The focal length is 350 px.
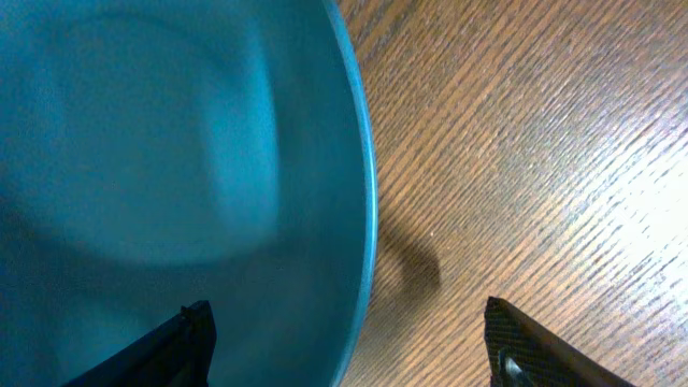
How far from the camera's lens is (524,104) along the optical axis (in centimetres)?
10.5

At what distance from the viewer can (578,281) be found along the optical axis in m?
0.11

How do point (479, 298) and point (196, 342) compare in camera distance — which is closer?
point (196, 342)

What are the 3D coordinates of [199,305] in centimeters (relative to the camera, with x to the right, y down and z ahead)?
(-3.6, 2.9, 9.0)

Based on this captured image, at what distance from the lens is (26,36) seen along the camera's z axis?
128 mm

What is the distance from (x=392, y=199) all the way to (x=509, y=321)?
52 mm

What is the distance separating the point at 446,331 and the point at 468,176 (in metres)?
0.06

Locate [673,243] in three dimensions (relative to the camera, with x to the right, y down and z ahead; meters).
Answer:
(0.099, 0.015, 0.103)

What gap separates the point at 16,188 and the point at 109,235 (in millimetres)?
44

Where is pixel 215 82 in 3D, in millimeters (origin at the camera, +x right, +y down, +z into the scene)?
(-44, -39, 122)

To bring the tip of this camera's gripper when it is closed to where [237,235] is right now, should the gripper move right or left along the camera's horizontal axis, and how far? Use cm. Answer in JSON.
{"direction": "left", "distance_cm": 3.8}

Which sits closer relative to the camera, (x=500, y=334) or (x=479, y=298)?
(x=500, y=334)

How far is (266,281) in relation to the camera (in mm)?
130

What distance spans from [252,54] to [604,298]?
139mm

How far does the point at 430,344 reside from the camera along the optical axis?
0.12m

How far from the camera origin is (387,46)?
0.364 feet

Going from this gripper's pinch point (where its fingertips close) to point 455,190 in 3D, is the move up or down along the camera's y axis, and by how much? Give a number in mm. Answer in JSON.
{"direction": "up", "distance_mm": 35}

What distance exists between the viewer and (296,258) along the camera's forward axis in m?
0.12

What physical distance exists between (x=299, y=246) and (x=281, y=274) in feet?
0.05

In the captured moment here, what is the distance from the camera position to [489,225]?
0.11 m

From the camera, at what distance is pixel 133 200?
5.34 inches

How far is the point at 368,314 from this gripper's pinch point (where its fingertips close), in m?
0.04

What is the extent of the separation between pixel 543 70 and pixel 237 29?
97mm

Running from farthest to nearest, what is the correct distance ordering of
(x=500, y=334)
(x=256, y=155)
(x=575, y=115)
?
(x=256, y=155) → (x=575, y=115) → (x=500, y=334)

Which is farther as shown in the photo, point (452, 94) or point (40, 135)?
point (40, 135)

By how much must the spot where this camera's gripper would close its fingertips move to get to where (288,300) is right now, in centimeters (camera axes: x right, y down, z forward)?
(-1.9, 0.4, 3.1)

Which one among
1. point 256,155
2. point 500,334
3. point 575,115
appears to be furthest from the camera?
point 256,155
